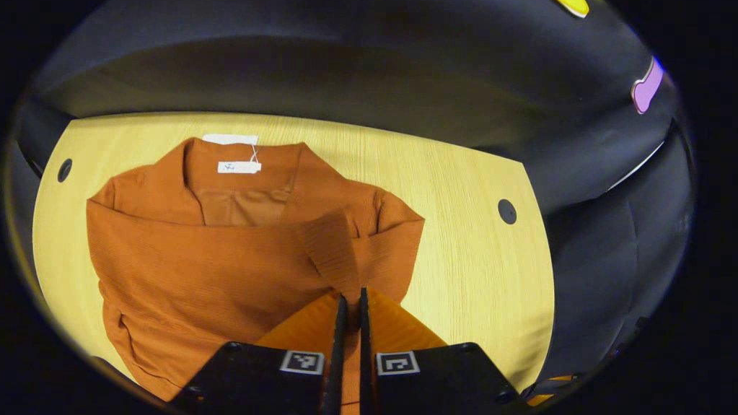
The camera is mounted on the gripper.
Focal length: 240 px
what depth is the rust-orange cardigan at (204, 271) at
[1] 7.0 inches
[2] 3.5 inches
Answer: [1] 7.0 inches
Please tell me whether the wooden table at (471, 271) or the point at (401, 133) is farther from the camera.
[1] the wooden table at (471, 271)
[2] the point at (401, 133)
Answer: [2] the point at (401, 133)
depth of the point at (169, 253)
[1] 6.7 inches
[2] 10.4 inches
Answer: [1] 6.7 inches
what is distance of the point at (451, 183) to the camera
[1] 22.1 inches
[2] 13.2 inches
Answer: [2] 13.2 inches
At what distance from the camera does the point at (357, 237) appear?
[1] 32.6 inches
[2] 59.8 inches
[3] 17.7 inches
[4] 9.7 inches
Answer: [4] 9.7 inches
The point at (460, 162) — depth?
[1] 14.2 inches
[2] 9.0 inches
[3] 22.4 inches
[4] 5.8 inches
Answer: [1] 14.2 inches
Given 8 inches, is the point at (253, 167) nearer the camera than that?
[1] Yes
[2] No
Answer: [2] No
